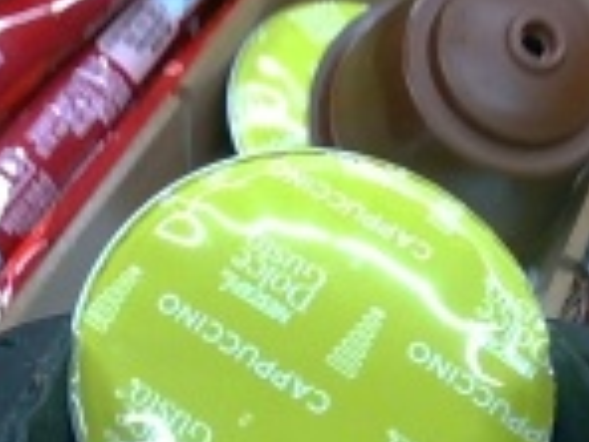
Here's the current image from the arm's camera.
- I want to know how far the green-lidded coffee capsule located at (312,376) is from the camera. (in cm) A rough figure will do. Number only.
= 9
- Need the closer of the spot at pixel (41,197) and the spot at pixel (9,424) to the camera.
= spot at pixel (9,424)
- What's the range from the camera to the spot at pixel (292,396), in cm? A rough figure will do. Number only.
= 9
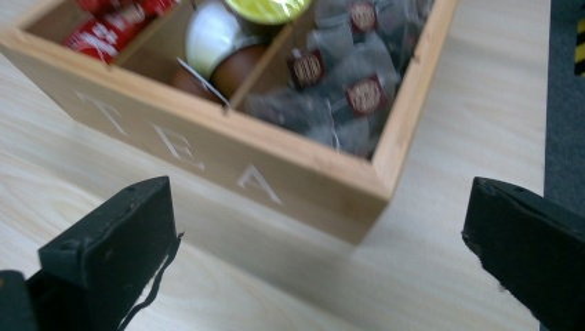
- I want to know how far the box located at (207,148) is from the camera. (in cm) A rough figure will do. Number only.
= 15
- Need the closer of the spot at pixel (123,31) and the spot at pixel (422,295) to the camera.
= spot at pixel (422,295)
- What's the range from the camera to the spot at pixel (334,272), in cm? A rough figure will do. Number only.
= 17
